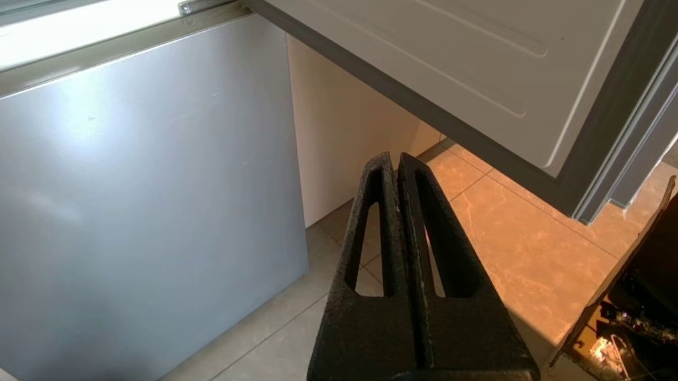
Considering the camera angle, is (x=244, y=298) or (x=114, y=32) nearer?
(x=114, y=32)

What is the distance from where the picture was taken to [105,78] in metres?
0.58

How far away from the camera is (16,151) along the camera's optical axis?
559mm

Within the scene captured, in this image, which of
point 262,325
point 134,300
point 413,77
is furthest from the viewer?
point 262,325

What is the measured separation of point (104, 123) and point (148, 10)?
0.575 feet

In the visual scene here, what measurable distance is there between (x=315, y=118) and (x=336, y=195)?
1.043 feet

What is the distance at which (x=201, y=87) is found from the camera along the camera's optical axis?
67.9 cm

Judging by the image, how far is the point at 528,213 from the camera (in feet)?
4.57

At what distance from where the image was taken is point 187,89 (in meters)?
0.67

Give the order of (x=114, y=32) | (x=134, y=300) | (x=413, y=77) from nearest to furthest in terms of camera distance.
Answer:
1. (x=413, y=77)
2. (x=114, y=32)
3. (x=134, y=300)

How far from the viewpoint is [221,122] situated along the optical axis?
74.1cm

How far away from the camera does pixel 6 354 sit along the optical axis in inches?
30.87

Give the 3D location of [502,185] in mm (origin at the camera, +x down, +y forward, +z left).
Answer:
(-17, 1479, -579)

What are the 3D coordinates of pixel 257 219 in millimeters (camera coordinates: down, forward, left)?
(64, 949, 179)

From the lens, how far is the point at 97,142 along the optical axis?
2.032 feet

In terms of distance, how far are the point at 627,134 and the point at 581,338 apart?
0.96 m

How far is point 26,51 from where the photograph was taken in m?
0.56

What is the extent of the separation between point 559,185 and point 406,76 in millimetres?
189

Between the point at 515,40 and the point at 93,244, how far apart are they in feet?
2.28

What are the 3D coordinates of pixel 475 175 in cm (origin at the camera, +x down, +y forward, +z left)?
(-5.3, 152.1, -49.7)

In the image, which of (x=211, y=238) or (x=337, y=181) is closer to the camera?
(x=211, y=238)

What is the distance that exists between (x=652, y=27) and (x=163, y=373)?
1136 millimetres
